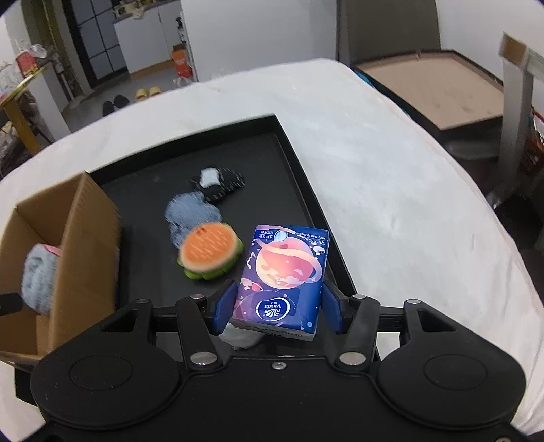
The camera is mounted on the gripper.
[request] Tell me how far into the scene the spot at pixel (270, 364) sits, measured from the camera. Roughly is fine. Tell me briefly.
[reply] Estimated at 0.06m.
[request] How far off is the plush hamburger at (209, 252) from whoever took this picture? Roughly is fine. Answer in a sentence.
[reply] That's 0.22m.
[request] Camera distance of the spot at pixel (202, 48)? Roughly is fine. Answer in a sentence.
[reply] That's 1.14m.
[request] Given 0.2m, is the blue Vinda tissue pack at (284, 269) nearer the camera than that? (Y/N)
[reply] Y.
[request] What is the depth value of the spot at pixel (342, 223)? Roughly is fine. Answer in a sentence.
[reply] The camera is 0.26m from the spot at pixel (342, 223).
[request] Quick one: depth of the spot at pixel (360, 341)? Roughly is fine. Tell me briefly.
[reply] 0.06m or so.
